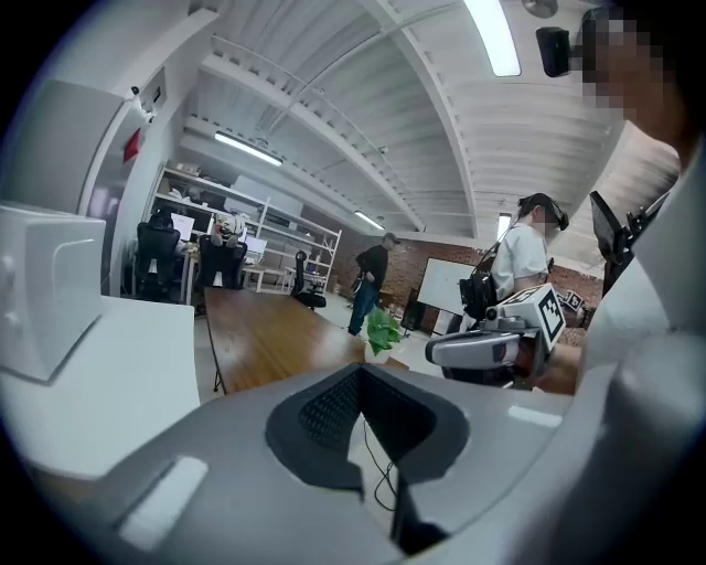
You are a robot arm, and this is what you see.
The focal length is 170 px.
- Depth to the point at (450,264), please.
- About 109.2 in.
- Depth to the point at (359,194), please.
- About 151.9 in.
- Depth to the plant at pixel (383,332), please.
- About 20.3 in.
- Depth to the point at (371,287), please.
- About 95.6 in.
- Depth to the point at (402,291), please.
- About 183.1 in.
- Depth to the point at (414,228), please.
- About 186.9 in.
